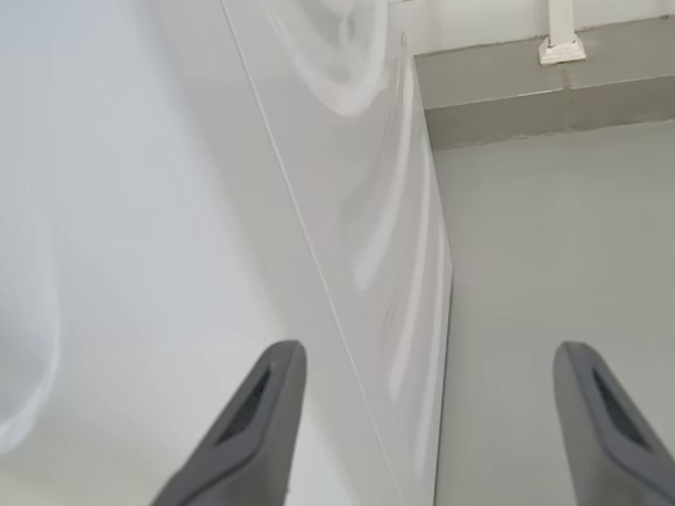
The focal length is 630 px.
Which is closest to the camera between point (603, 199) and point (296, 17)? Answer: point (296, 17)
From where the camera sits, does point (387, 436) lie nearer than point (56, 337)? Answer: no
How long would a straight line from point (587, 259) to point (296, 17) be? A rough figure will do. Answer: 532 mm
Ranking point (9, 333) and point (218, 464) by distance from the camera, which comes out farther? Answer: point (9, 333)
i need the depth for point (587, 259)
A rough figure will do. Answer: 718 mm
